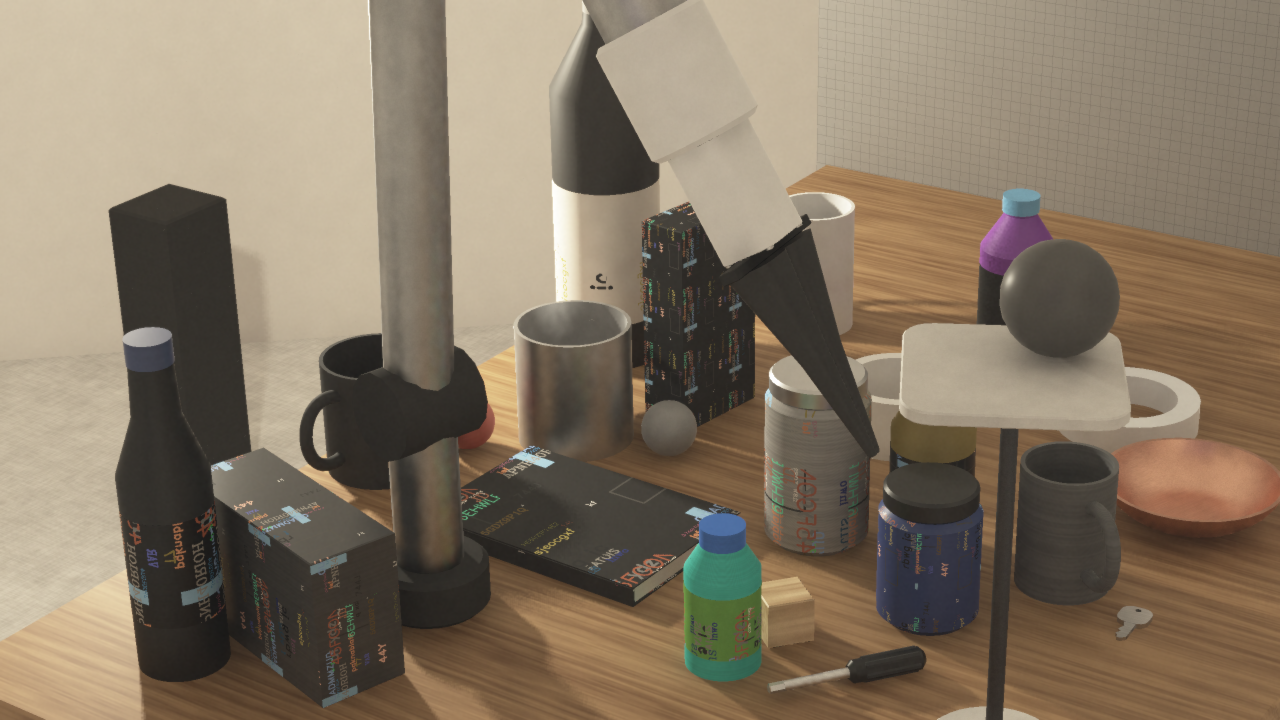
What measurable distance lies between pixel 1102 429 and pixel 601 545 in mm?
478

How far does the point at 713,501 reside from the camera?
1705 mm

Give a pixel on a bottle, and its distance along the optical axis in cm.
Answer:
[168, 523], 144.7 cm

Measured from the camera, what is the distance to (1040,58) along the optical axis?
218.2cm

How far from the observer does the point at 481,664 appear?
4.943 ft

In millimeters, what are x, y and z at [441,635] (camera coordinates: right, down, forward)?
(-132, 184, 1541)

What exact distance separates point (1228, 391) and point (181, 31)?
8.024 ft

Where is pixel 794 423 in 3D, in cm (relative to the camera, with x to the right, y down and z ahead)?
(10.6, 4.3, 158.3)

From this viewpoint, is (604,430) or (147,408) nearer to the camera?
(147,408)

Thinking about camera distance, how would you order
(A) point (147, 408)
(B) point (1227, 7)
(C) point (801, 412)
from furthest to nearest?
(B) point (1227, 7) > (C) point (801, 412) > (A) point (147, 408)

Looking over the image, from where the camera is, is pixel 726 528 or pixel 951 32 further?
pixel 951 32

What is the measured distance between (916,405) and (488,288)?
293.3 centimetres

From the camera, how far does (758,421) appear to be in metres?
1.826

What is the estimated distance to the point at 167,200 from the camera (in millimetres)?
3421

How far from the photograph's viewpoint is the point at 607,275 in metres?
1.882

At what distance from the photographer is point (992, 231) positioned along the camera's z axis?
187.4 centimetres

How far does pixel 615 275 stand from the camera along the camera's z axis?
1882 mm

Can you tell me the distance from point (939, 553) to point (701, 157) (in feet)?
1.459
